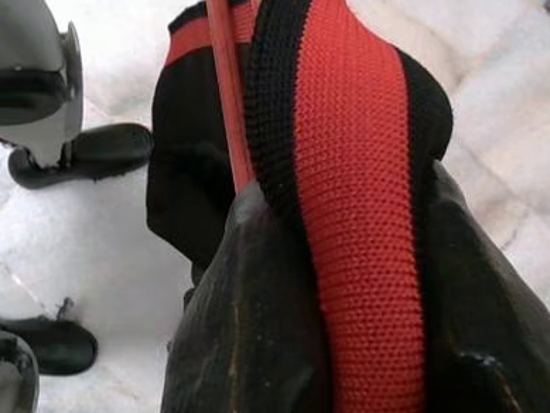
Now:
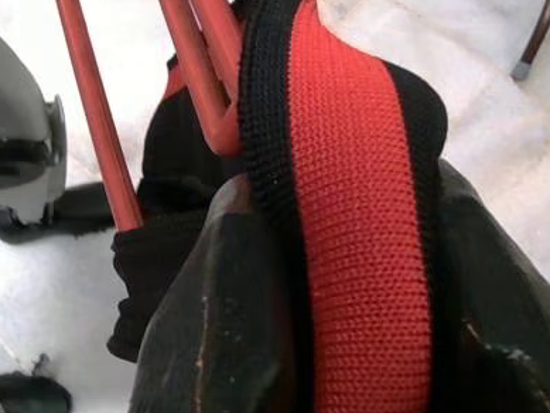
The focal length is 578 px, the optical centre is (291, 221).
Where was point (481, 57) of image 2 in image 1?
out of view
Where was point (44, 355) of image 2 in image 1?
[68, 299]
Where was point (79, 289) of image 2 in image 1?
[100, 233]
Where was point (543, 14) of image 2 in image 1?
out of view
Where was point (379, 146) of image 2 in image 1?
moved
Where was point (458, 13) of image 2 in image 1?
out of view
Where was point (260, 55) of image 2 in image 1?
on the gripper
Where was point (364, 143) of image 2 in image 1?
moved
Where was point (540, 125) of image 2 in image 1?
out of view
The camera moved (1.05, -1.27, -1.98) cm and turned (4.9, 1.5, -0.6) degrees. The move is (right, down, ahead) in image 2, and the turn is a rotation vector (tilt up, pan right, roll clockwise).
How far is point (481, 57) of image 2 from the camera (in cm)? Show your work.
In image 1: out of view, so can't triangulate
Estimated depth: about 96.7 cm
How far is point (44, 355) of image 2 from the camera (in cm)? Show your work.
In image 1: (68, 299)
Lens distortion: small
With the camera's turn undone = (68, 299) rotated by (-4.9, -1.5, 0.6) degrees = (46, 349)
Parallax in y = 349 - 355 = -6 px, too small to triangulate
Estimated depth: about 74.7 cm
